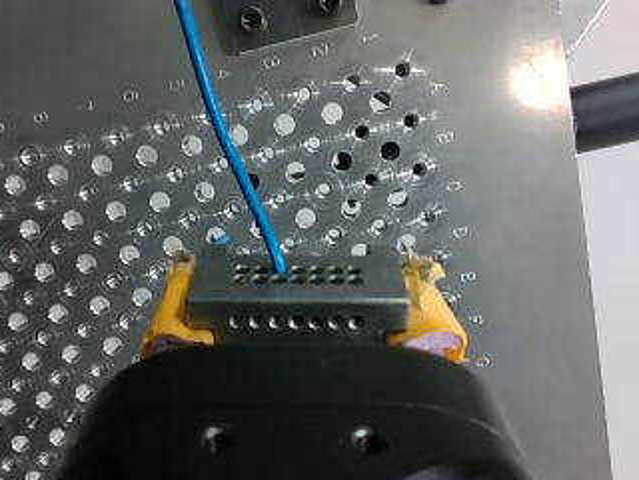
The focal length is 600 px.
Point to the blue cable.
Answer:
(224, 129)

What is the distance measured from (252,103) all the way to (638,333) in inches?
8.23

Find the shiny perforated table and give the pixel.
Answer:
(24,249)

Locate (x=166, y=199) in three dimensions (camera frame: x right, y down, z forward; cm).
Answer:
(-6.6, -1.8, 25.5)

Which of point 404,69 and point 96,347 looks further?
point 96,347

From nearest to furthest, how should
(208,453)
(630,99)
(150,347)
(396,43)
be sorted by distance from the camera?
(208,453), (150,347), (396,43), (630,99)

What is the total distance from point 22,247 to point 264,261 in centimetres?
18.2

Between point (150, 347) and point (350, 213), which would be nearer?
point (150, 347)

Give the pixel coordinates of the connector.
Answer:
(292, 295)

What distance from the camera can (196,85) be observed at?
24.6cm

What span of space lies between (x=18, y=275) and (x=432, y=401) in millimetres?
239

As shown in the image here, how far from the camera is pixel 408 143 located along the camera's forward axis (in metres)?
0.247

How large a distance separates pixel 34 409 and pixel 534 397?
0.232m

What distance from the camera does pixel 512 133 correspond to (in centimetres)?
24.5

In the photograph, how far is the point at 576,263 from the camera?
0.257m

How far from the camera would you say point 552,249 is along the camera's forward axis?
25.6cm

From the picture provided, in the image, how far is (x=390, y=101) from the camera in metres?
0.244

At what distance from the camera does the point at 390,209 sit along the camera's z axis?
0.833ft

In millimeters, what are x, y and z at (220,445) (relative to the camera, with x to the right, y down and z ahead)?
(-13, 26, 75)

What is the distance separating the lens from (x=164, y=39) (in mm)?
240
